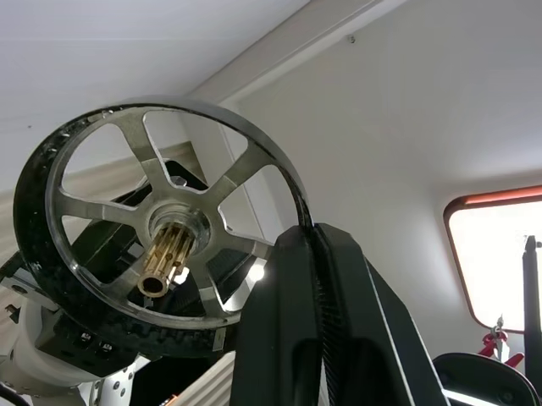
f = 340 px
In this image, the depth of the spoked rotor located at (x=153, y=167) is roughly 97 millimetres.
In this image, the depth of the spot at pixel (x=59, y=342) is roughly 160 millimetres.
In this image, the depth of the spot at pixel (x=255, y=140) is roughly 86 millimetres.
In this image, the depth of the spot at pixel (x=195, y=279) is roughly 118 millimetres.
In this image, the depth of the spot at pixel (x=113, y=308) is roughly 122 millimetres.
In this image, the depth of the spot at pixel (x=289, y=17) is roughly 1197 millimetres.
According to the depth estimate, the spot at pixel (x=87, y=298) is 119 millimetres from the camera.
